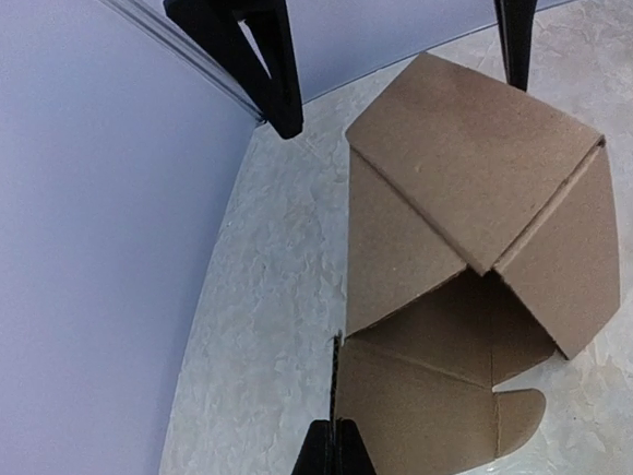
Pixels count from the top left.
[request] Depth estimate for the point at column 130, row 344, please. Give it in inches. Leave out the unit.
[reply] 18.4
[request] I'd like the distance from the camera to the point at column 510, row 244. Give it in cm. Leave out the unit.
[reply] 8.8
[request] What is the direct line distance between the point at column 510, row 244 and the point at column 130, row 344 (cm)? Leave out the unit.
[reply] 50.4
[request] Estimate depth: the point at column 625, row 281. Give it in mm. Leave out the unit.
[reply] 199
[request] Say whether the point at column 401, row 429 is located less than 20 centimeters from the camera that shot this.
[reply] Yes
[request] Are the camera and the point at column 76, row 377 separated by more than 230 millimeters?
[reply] Yes
